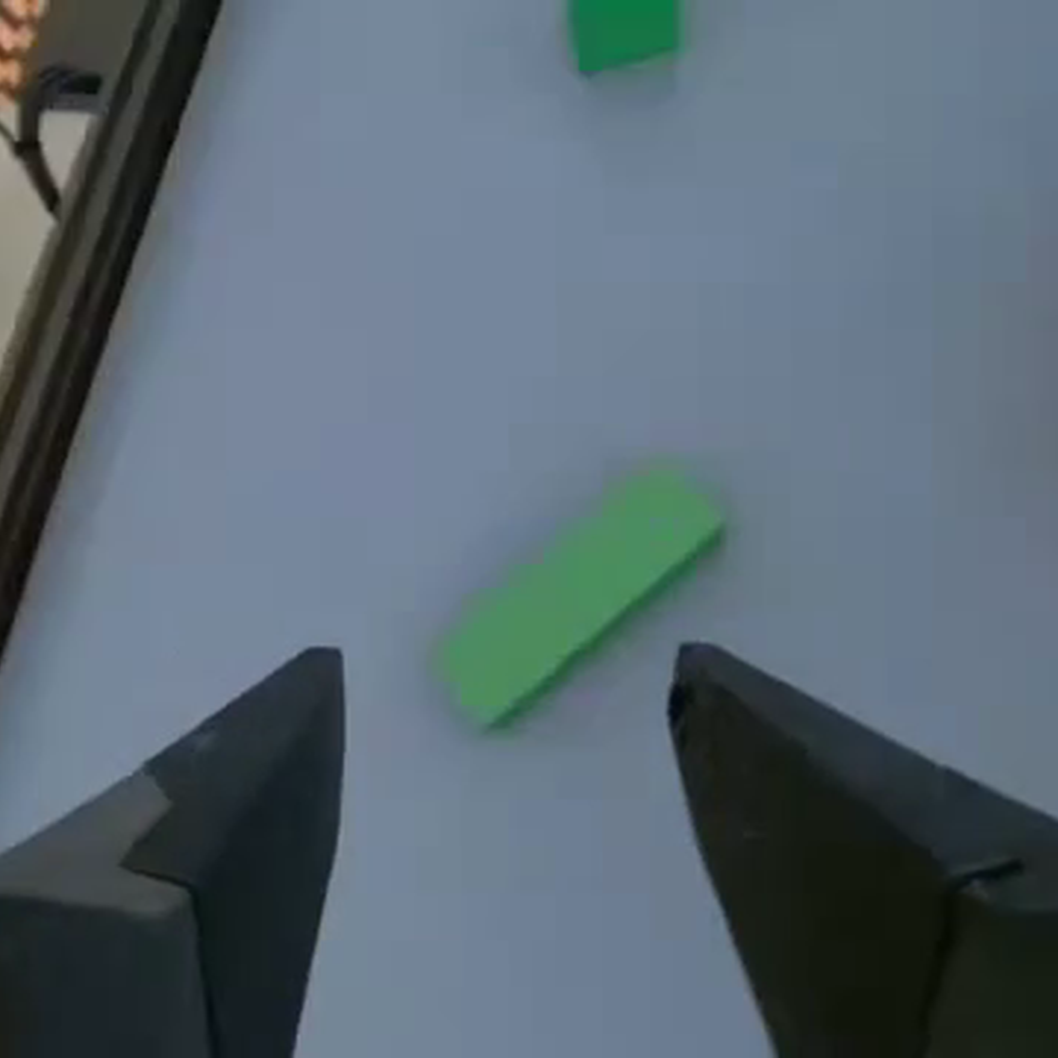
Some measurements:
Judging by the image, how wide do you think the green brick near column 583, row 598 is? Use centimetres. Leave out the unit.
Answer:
2.5
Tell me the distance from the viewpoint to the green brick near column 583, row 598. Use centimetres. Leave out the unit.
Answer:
22.3
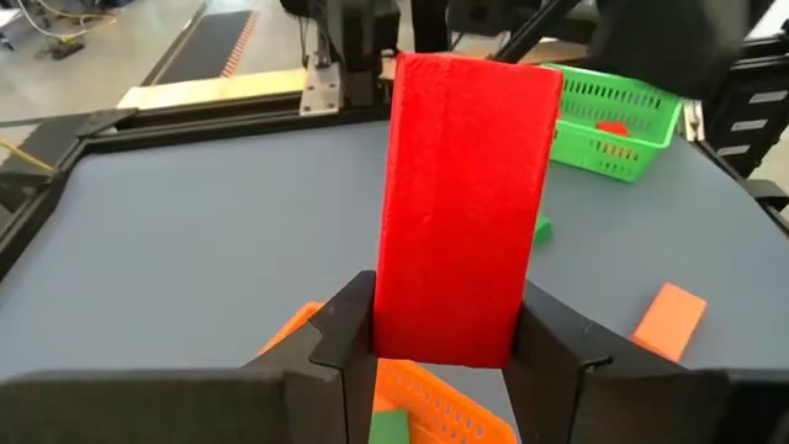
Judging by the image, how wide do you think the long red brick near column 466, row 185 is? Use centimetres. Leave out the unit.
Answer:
3.0
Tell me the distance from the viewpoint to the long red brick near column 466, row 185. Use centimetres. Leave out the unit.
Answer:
7.7
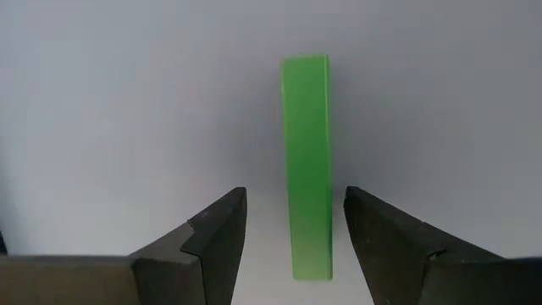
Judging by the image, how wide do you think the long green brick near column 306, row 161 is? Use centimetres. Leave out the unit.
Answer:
1.5
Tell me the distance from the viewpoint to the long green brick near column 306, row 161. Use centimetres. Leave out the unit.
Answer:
9.2
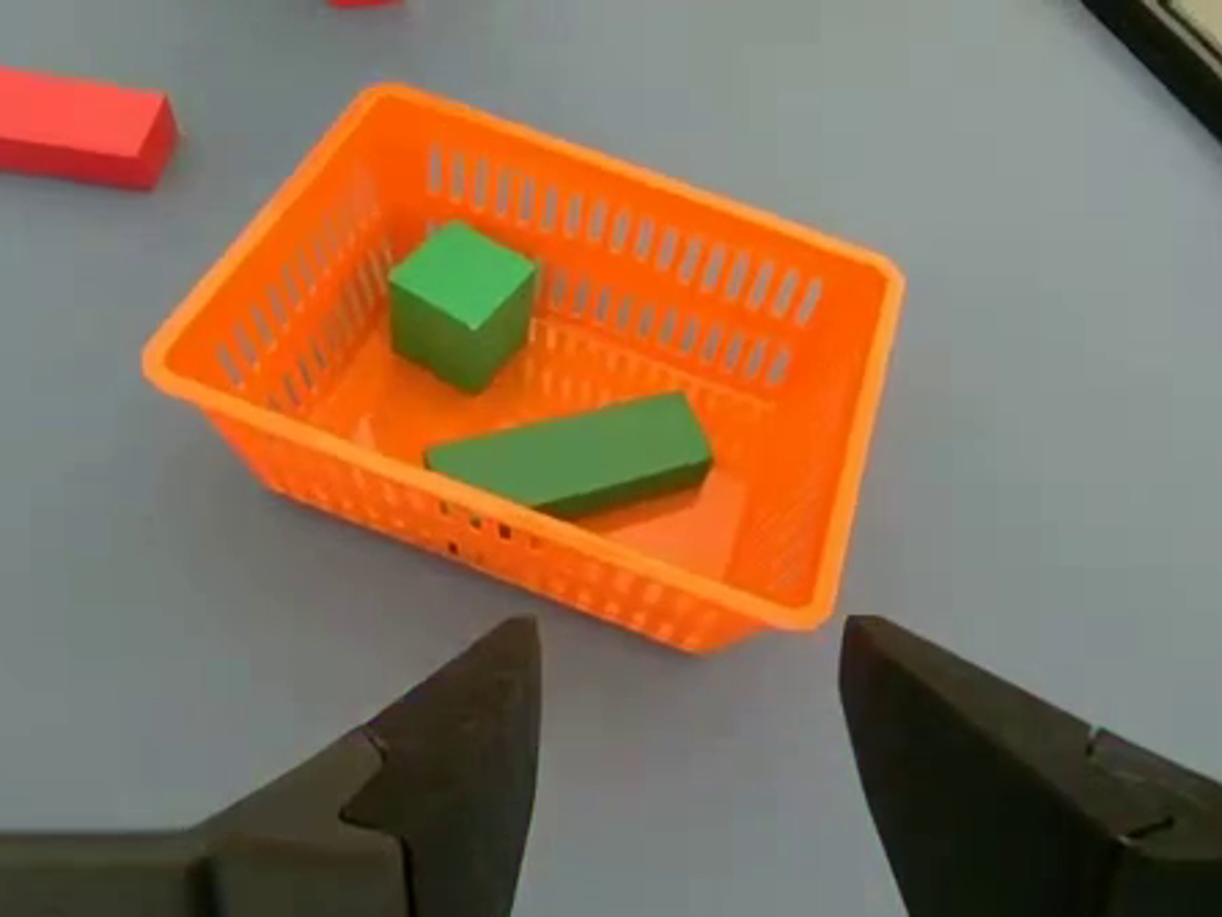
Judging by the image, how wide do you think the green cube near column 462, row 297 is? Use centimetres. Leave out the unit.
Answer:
4.1
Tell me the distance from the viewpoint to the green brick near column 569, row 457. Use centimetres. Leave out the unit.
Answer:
22.5
